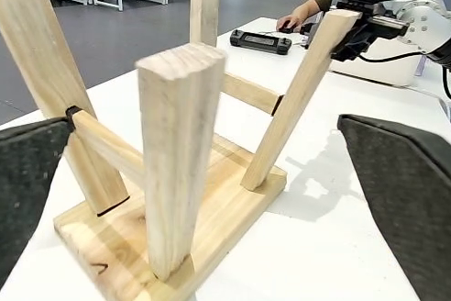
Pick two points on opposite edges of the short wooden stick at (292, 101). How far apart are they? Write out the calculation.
Actual size: about 21.3 cm
Opposite edges: (244, 185), (345, 10)
Size in pixels = sqrt((345 - 244)^2 + (185 - 10)^2) = 202 px
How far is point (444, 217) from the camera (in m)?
0.056
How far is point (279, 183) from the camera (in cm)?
34.6
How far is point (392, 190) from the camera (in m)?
0.070
